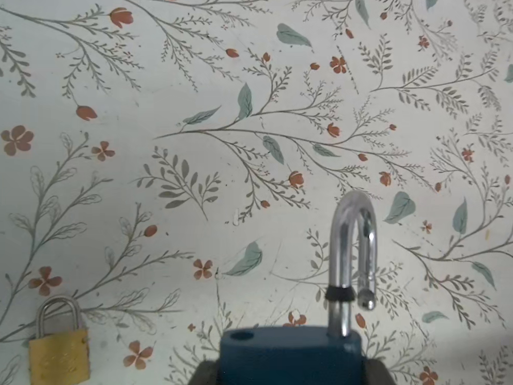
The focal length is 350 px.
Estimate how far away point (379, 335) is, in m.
0.24
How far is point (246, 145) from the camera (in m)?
0.25
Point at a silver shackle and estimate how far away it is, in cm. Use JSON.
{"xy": [348, 219], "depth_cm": 9.7}
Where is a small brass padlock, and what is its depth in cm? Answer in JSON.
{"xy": [59, 353], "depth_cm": 17.3}
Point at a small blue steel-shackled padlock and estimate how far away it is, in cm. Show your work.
Pixel: (290, 372)
Edge pixels: (222, 335), (360, 347)
Size in the image = sqrt((360 - 222)**2 + (347 - 335)**2) = 139 px
Actual size ~ 3.6 cm
Distance = focal length * actual size / size in the image = 350 * 3.6 / 139 = 9.1 cm
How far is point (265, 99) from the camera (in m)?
0.27
